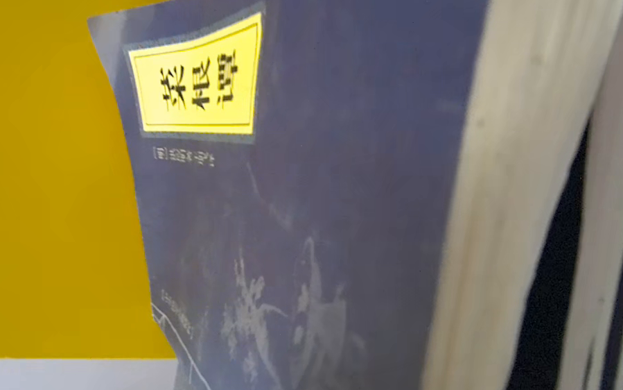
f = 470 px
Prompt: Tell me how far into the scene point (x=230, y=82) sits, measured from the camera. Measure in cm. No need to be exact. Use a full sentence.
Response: Looking through the camera, point (x=230, y=82) is about 13 cm away.

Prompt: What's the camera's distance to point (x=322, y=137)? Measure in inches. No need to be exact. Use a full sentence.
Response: Along the camera's viewing axis, point (x=322, y=137) is 4 in out.

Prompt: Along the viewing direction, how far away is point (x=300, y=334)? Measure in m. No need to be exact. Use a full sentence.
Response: Along the camera's viewing axis, point (x=300, y=334) is 0.10 m out.

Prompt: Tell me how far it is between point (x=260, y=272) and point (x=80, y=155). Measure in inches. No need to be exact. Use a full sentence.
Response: The segment joining point (x=260, y=272) and point (x=80, y=155) has a length of 5 in.

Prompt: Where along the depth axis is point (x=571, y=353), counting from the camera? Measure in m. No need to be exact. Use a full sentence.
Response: The estimated depth of point (x=571, y=353) from the camera is 0.09 m.

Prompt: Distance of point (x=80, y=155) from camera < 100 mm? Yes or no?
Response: no

